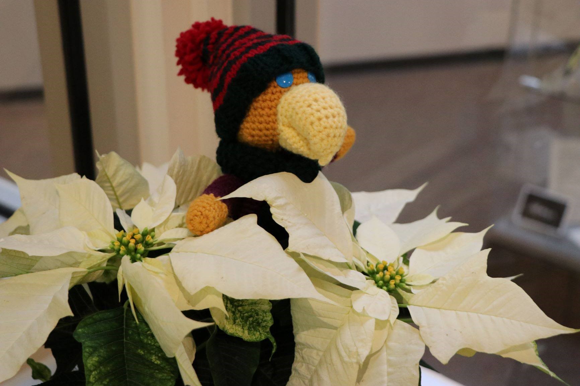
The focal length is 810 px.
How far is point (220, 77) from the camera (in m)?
0.632
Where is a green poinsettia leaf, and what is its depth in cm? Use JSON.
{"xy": [123, 351], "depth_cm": 54.2}
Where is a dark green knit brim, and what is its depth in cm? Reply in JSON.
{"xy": [260, 81], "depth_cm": 61.5}
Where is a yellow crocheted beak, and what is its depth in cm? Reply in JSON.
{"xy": [311, 121], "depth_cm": 57.5}
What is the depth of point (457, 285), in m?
0.544
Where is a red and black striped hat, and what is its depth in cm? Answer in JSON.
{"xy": [237, 66], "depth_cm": 61.8}
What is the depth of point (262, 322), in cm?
55.4
